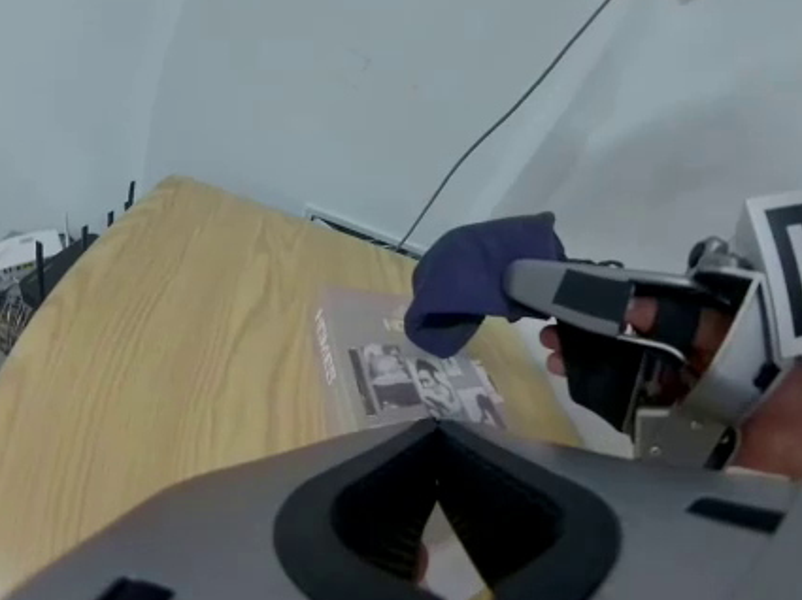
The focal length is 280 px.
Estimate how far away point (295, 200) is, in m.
0.519
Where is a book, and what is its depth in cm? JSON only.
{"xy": [395, 363], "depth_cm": 24.0}
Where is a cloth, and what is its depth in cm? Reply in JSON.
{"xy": [472, 287], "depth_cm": 17.6}
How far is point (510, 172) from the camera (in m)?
0.548
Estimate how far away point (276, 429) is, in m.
0.175
